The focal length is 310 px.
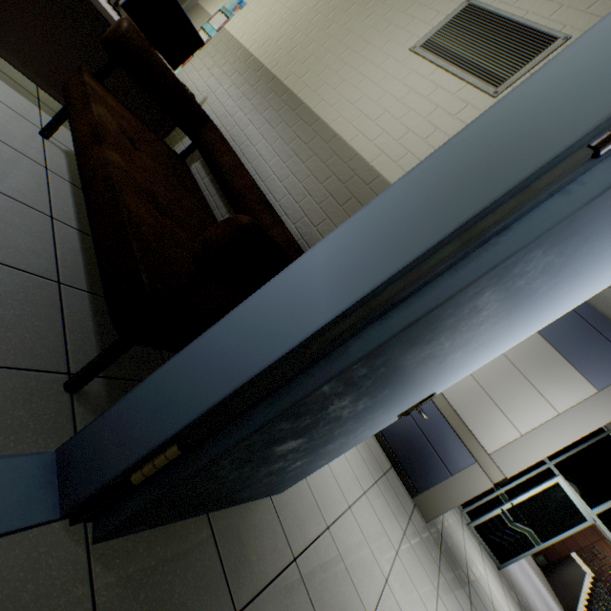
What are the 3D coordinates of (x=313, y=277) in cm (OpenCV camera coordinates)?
(2, -7, 77)

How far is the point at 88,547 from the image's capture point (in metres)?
0.91

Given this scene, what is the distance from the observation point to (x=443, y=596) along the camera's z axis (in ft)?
9.48

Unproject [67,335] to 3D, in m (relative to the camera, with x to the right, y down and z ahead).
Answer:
(-1.01, 0.13, 1.29)

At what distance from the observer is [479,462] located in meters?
3.83

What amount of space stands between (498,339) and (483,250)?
723mm

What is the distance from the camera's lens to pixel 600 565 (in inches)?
508

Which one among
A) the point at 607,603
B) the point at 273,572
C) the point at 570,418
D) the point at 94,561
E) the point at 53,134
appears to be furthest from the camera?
the point at 607,603

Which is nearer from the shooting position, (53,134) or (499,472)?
(53,134)

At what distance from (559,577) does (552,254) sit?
20764 mm

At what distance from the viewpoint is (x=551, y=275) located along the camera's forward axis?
90cm

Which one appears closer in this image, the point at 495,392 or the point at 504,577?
the point at 495,392

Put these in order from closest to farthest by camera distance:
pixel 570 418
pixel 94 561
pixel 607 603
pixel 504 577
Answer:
pixel 94 561 < pixel 570 418 < pixel 504 577 < pixel 607 603

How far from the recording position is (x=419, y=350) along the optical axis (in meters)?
0.89

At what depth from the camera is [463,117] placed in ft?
5.65

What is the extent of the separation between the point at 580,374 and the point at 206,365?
4692mm

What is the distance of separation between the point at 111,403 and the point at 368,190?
1.71m

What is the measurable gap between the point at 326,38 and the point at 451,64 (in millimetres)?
1139

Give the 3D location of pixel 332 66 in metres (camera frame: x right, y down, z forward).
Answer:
(0.21, -1.80, 2.30)

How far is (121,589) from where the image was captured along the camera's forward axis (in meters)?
0.91

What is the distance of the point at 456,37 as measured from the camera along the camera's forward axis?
1895 mm

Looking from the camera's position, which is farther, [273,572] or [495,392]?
[495,392]

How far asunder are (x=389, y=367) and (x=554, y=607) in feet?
48.6
